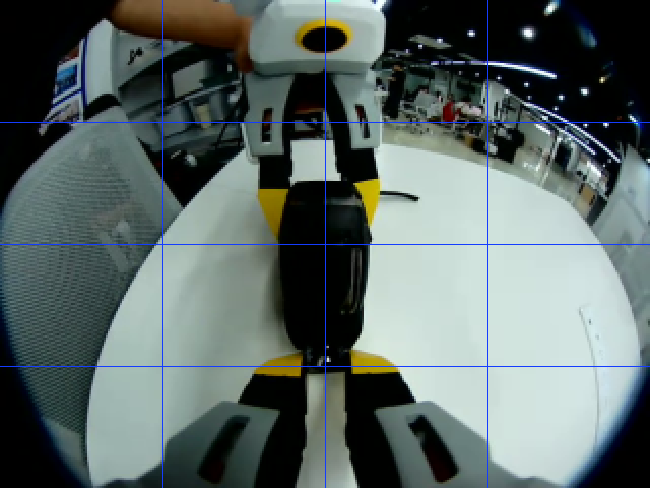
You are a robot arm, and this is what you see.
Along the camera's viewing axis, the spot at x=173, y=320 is 139 millimeters out.
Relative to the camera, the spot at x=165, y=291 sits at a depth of 158 millimeters.
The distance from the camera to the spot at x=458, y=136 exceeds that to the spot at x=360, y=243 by 3649 millimeters.
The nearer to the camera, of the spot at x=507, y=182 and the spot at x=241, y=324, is the spot at x=241, y=324.
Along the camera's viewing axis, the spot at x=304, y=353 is 108 millimeters out.
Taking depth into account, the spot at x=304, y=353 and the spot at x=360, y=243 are 66 millimeters apart.
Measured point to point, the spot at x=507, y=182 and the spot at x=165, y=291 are 664 millimeters apart.
